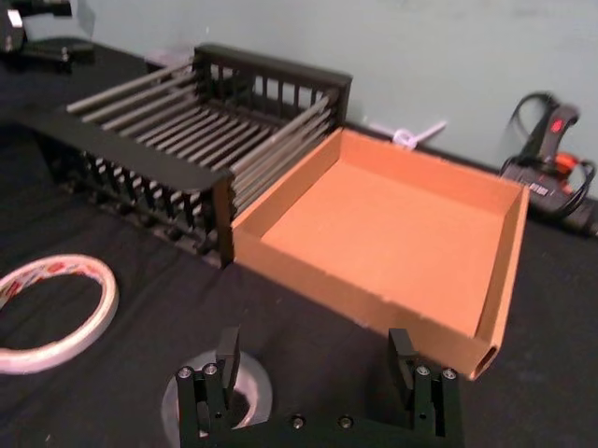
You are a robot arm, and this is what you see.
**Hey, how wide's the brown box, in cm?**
Around 20.1 cm, I'd say.

